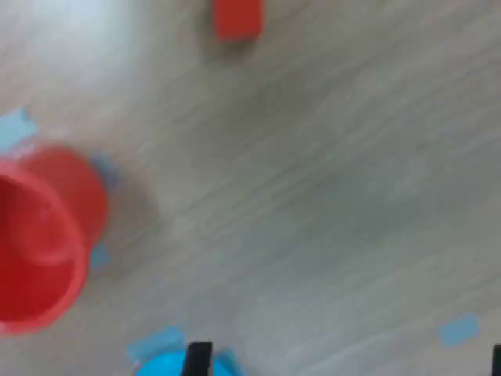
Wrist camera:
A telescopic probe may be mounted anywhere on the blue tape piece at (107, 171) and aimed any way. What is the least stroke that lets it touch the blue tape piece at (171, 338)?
11 centimetres.
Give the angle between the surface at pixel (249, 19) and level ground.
3°.
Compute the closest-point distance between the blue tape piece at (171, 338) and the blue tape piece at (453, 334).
19 centimetres.
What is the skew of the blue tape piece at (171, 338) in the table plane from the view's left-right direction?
22°.
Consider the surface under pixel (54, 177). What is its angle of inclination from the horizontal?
81°.
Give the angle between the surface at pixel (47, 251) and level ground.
11°.
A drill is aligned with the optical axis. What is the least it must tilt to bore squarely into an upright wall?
71°.
